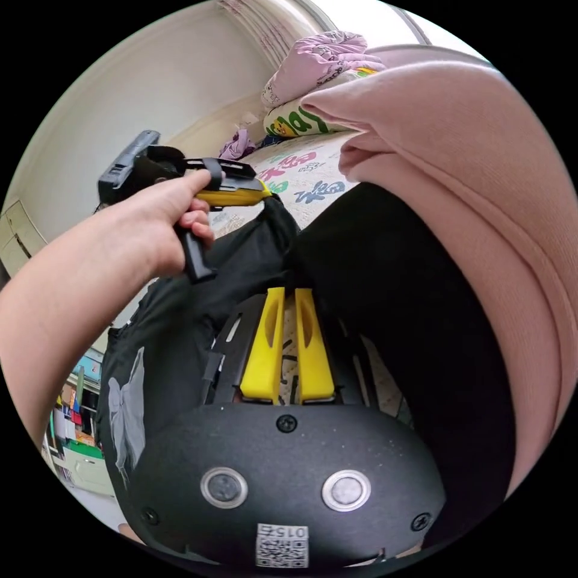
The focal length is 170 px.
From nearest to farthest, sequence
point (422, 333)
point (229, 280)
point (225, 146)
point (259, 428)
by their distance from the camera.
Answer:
point (259, 428) < point (422, 333) < point (229, 280) < point (225, 146)

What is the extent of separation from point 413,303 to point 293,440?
75mm

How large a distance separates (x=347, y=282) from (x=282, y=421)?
80 millimetres

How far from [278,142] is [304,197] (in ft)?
3.961

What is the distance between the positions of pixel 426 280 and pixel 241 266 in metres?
0.199

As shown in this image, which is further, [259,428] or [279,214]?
[279,214]

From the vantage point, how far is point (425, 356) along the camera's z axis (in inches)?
2.33

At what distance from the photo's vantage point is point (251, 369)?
0.217ft

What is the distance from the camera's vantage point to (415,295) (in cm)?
6.6

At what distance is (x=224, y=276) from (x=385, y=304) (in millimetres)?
196

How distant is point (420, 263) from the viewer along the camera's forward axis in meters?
0.064

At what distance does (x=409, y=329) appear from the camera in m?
0.068

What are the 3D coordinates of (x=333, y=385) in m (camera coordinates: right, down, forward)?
(0.019, 0.038, 0.061)

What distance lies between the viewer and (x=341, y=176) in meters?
0.278

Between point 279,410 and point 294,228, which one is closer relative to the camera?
point 279,410

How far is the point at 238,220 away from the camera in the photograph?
34.9cm

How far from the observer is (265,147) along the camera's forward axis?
111.2 centimetres

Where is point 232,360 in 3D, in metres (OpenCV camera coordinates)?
(-0.024, 0.030, 0.069)

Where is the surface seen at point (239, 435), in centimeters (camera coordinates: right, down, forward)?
(-1.4, 4.3, 3.9)

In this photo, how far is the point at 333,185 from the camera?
0.267 meters

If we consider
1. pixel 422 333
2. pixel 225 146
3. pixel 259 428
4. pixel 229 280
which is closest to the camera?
pixel 259 428

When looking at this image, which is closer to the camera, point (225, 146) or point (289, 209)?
point (289, 209)

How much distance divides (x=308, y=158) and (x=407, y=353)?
56.7 cm
